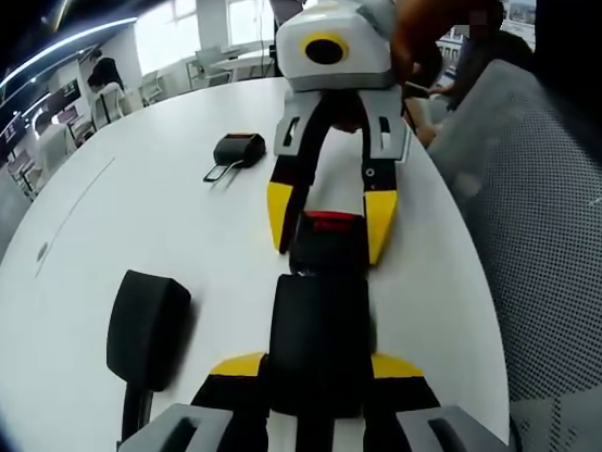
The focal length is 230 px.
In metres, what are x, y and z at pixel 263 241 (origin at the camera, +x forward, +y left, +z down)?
(0.173, 0.028, 0.012)

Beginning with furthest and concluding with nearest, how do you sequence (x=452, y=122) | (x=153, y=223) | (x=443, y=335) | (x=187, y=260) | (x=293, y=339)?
1. (x=452, y=122)
2. (x=153, y=223)
3. (x=187, y=260)
4. (x=443, y=335)
5. (x=293, y=339)

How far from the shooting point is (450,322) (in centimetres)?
12.0

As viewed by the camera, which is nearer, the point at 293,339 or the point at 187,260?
the point at 293,339

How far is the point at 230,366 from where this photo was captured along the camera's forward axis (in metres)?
0.084

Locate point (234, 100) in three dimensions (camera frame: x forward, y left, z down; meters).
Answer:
(0.460, 0.155, -0.291)

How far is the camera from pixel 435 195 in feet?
0.675

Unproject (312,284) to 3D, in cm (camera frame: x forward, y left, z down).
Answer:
(10.9, -0.5, 2.8)

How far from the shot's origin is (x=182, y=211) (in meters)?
0.203

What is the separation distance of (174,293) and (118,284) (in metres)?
0.085

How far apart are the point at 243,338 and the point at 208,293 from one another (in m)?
0.041

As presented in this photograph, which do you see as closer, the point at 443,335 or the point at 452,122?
the point at 443,335

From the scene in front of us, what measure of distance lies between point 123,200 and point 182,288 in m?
0.196

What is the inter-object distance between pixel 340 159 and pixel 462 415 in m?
0.248

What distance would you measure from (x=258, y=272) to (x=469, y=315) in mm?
155

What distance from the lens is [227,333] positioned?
12.5 cm

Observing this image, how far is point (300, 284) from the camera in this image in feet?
0.365

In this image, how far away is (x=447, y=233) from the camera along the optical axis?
17.1 centimetres

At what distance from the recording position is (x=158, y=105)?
1.955 ft

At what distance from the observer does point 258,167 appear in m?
0.243

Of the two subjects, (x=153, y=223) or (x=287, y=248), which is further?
(x=153, y=223)

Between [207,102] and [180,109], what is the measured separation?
7.6 cm

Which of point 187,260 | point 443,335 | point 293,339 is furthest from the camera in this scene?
point 187,260
